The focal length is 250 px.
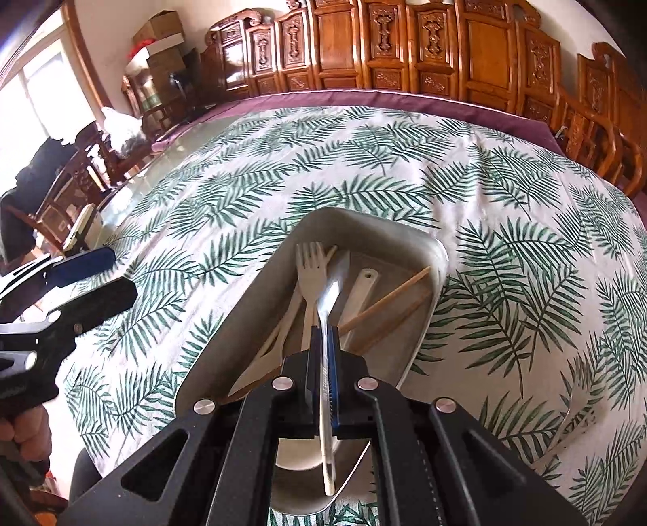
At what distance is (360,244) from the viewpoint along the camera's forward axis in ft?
0.73

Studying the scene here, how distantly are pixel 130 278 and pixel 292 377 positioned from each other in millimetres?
348

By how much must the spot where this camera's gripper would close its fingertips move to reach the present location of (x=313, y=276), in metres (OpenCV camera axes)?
(-0.008, -0.034, 0.079)

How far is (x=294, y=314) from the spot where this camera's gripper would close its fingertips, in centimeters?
7.8

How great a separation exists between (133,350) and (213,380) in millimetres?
155

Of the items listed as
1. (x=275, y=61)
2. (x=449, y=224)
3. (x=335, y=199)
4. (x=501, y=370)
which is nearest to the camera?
(x=501, y=370)

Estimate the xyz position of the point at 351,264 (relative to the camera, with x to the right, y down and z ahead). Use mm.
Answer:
(27, -9, 229)

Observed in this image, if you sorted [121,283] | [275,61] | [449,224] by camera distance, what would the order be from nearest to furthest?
[121,283] < [449,224] < [275,61]

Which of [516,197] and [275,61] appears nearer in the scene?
[516,197]

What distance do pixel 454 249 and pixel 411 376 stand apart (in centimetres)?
13.2

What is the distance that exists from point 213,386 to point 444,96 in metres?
1.22

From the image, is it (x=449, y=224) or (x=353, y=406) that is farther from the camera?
(x=449, y=224)

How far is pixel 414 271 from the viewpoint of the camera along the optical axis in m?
0.21

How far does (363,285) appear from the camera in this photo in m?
0.21

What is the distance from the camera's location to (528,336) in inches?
6.24

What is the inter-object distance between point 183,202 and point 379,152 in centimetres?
33.3

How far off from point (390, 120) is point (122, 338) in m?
0.57

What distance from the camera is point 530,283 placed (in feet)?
0.60

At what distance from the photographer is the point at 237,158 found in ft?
1.38

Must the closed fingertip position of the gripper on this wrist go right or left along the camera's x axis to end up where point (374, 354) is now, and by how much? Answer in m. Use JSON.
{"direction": "right", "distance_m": 0.039}

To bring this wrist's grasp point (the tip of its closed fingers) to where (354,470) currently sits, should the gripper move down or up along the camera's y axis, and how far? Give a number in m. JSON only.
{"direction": "down", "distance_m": 0.101}

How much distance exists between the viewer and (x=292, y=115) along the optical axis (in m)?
0.52

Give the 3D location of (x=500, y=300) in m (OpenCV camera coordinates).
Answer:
(0.162, 0.025, 0.184)

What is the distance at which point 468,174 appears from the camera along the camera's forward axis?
0.29 meters

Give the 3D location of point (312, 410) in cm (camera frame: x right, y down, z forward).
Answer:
(-0.3, 4.4, 7.1)

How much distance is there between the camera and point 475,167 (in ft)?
0.94

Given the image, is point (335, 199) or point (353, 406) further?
point (335, 199)
